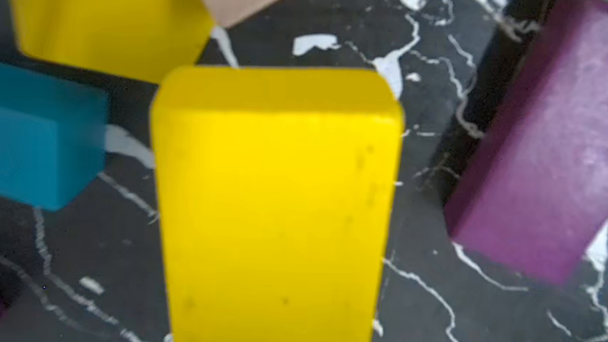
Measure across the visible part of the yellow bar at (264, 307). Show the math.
Physical span ≈ 3.0 cm
Edges: (170, 307), (373, 309)
Apparent span = √((373 - 170)² + (309 - 307)²) = 203 px
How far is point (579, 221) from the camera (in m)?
0.108
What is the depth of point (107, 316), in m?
0.170
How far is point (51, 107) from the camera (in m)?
0.122
